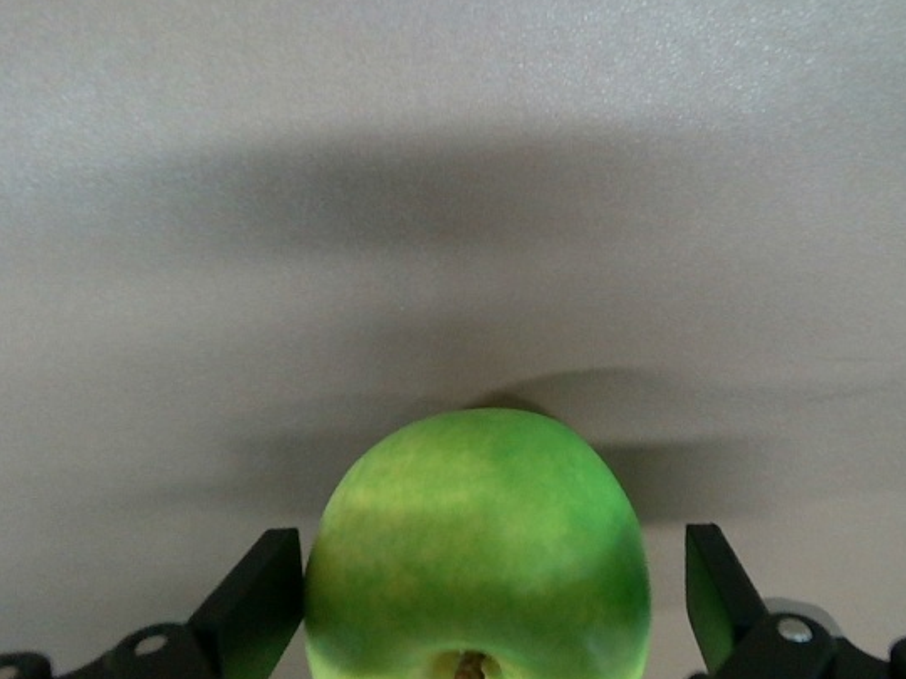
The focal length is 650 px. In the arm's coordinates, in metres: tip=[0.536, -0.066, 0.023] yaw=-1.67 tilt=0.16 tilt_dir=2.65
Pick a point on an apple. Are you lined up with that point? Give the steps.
Apple: at (479, 550)
Where the gripper would land: (494, 538)
Offset right in the image ≈ 0.001 m
Offset up in the image ≈ 0.020 m
Image right, in the arm's axes = (cos(yaw), sin(yaw)) = (cos(-1.67), sin(-1.67)) = (-0.099, -0.995)
Image up, in the arm's axes = (-sin(yaw), cos(yaw)) = (0.995, -0.099)
Move = offset right × image right + offset up × image up = 0.001 × (-0.099, -0.995) + 0.020 × (0.995, -0.099) = (0.020, -0.003) m
Goal = tip + move = (0.536, -0.066) + (0.020, -0.003) = (0.556, -0.069) m
Length of the move = √(0.020² + (-0.003)²) = 0.02022 m
Lined up (within 0.02 m)? 0.02022 ≥ 0.02, so no
